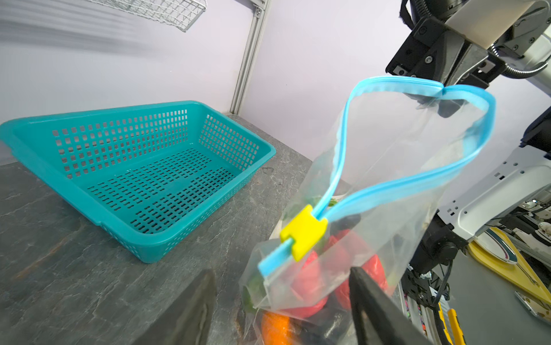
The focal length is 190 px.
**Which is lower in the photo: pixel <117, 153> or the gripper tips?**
the gripper tips

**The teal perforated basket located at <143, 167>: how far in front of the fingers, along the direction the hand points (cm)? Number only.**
30.9

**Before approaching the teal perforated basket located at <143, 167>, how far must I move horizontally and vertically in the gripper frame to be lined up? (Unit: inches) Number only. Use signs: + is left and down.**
[+11.1, +3.6]

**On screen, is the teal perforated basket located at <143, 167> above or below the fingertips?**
above

